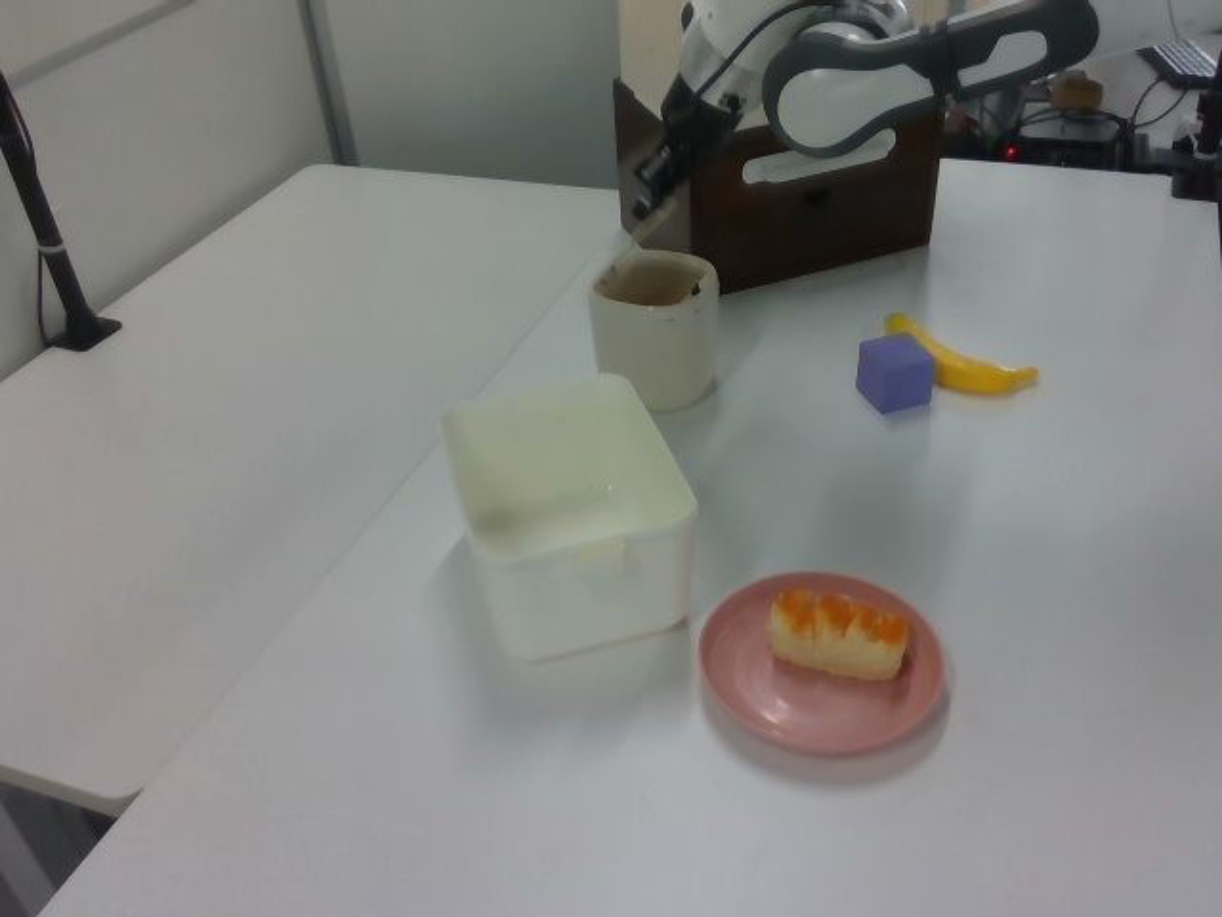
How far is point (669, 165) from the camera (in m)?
1.141
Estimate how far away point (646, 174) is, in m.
1.134
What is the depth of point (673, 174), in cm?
117.0
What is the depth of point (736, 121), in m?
1.105
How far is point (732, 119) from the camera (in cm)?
109.8
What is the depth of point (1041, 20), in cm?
86.1
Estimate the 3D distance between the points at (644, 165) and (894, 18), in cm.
27.0
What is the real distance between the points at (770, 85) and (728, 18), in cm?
9.5
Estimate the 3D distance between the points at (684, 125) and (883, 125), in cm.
22.5
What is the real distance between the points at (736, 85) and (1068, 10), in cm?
29.7
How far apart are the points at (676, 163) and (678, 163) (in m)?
0.006
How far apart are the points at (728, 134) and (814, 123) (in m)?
0.185
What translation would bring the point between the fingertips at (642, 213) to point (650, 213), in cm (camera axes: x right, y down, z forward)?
0.8, 0.3, -1.5
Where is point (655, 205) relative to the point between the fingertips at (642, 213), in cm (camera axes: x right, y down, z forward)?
1.3, -0.3, -2.5
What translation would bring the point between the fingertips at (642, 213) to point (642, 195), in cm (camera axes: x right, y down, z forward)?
-0.1, -1.2, -3.0
